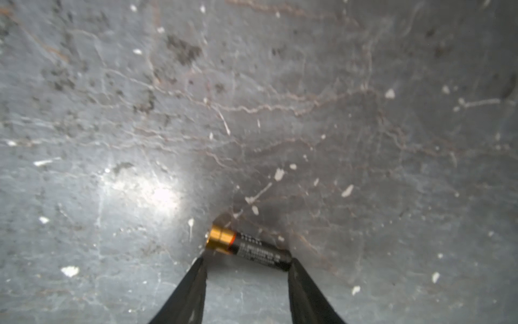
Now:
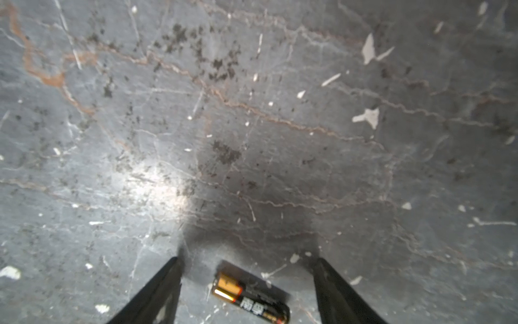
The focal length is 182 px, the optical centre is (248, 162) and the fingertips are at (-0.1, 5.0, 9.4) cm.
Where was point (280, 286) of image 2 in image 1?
[268, 211]
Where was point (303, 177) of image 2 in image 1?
[276, 71]
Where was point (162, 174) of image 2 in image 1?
[112, 87]
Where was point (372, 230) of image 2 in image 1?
[357, 127]
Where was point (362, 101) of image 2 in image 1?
out of view
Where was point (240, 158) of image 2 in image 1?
[201, 55]
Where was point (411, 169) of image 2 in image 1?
[390, 48]
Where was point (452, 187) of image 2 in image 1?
[434, 65]
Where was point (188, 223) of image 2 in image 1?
[153, 147]
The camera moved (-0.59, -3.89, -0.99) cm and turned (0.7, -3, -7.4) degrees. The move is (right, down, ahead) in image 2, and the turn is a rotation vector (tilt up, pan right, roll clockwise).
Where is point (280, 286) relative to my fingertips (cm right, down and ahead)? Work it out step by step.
Same point in image 1: (268, 211)
Lens distortion: small
Without the rotation = (268, 211) rotated by (-0.7, 3, 7.4) degrees = (271, 217)
Parallax in y = 217 − 286 = -69 px
Pixels from centre = 217 − 162 = 55 px
Depth = (focal length × move down − pixels from centre × move ahead) ÷ parallax = (182 × (-3.89) − 55 × (-0.99)) ÷ (-69) = (-707.98 − (-54.45)) ÷ (-69) = -653.53 ÷ (-69) = 9.5 cm
Right of the camera ≈ 1.7 cm
Down from the camera ≈ 6.1 cm
From the fingertips = (right, down, depth) − fingertips = (1.7, 6.1, 9.5) − (-0.1, 5.0, 9.4) = (1.8, 1.1, 0.1) cm
Between the fingers? yes
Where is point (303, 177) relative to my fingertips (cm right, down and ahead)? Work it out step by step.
Same point in image 1: (276, 71)
Lens distortion: small
Without the rotation = (276, 71) rotated by (-0.7, 3, 7.4) degrees = (297, 78)
Parallax in y = 78 − 177 = -99 px
Pixels from centre = 78 − 162 = -84 px
Depth = (focal length × move down − pixels from centre × move ahead) ÷ parallax = (182 × (-3.89) − (-84) × (-0.99)) ÷ (-99) = (-707.98 − 83.16) ÷ (-99) = -791.14 ÷ (-99) = 8.0 cm
Right of the camera = (x − centre x) × depth ÷ focal length = (303 − 248) × 8.0 ÷ 182 = 2.4 cm
Down from the camera = (y − centre y) × depth ÷ focal length = (177 − 162) × 8.0 ÷ 182 = 0.7 cm
From the fingertips = (right, down, depth) − fingertips = (2.4, 0.7, 8.0) − (-0.1, 5.0, 9.4) = (2.5, -4.3, -1.4) cm
Between the fingers? no
